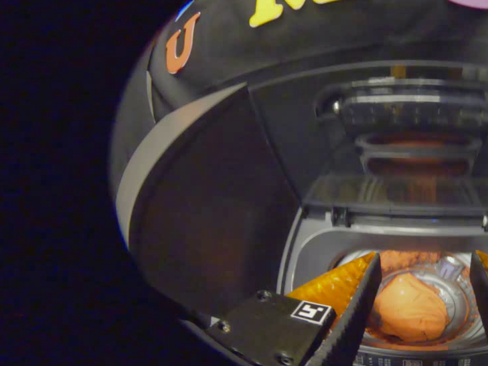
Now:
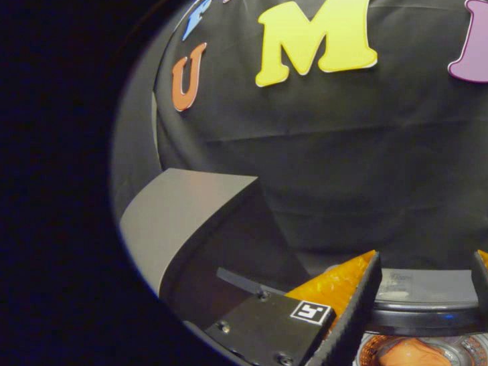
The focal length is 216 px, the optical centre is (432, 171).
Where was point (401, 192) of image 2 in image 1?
hidden
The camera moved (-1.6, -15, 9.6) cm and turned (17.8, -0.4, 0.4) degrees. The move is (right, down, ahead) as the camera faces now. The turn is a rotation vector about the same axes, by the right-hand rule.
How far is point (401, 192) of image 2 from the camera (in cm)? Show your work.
Same point in image 1: hidden, so can't triangulate
Estimated depth ≈ 50.1 cm
